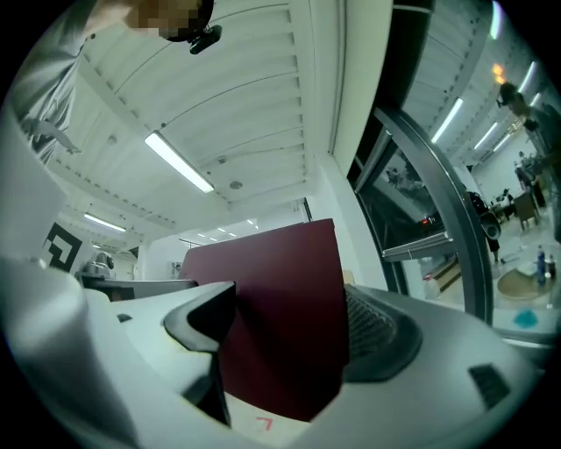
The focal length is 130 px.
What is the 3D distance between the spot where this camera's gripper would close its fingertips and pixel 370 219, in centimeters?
146.3

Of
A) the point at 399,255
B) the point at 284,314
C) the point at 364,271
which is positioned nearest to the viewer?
the point at 284,314

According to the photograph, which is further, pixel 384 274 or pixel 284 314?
pixel 384 274

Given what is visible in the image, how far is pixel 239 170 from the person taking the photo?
6.509 ft

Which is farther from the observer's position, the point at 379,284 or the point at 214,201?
the point at 214,201

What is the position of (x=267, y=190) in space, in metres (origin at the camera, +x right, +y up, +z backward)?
(-0.356, 0.654, -2.657)

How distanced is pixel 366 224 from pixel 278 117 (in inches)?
62.71

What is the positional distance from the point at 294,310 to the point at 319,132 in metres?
1.736

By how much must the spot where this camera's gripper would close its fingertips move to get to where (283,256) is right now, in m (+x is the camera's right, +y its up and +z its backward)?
(0.006, 0.025, -0.002)

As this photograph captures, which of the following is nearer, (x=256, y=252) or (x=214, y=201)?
(x=256, y=252)

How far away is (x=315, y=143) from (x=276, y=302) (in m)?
1.806

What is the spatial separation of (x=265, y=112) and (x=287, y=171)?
109.3 centimetres

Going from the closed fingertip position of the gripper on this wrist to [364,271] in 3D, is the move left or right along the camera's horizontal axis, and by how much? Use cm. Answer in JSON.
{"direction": "right", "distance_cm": 79.6}

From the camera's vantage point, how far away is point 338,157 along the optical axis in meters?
1.470

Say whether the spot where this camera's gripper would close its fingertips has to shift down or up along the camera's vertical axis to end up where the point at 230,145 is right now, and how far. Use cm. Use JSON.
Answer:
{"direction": "up", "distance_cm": 107.9}

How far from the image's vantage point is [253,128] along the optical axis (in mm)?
1405

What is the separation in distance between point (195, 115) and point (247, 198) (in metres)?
1.846

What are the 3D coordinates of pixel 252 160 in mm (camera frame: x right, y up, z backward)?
(-488, 946, -1862)

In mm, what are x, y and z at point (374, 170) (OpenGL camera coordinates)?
(816, 474, -1027)

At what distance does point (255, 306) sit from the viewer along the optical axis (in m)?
0.101

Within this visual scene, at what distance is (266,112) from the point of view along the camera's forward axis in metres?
1.248

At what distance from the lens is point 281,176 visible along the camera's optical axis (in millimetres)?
2344

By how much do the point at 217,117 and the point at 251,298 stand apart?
1784 millimetres

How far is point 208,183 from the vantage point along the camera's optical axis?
166.4 centimetres

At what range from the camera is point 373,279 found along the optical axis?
3.653ft

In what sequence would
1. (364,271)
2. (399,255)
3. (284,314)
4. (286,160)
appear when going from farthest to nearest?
(286,160), (364,271), (399,255), (284,314)

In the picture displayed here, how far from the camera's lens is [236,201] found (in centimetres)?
276.7
